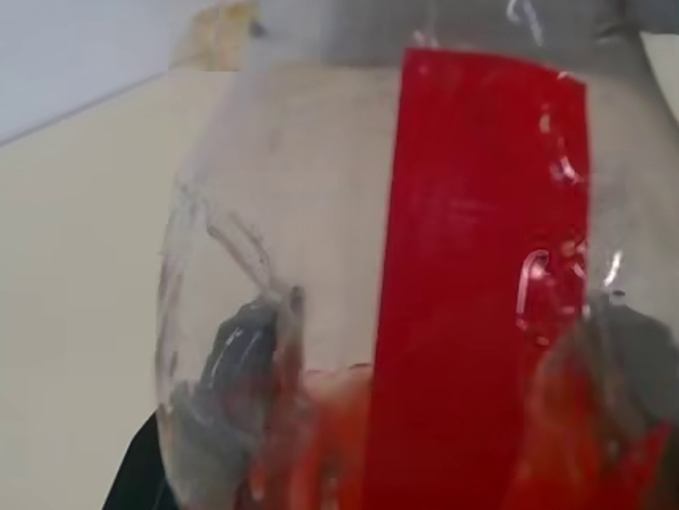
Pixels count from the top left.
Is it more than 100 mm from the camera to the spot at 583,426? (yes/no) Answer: no
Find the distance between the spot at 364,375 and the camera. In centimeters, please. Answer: 9.5 cm
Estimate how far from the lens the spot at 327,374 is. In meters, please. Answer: 0.100 m
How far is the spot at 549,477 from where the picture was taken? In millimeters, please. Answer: 67 mm
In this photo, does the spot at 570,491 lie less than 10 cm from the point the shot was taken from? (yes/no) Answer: yes
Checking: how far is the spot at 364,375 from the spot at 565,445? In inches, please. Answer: 1.3 in
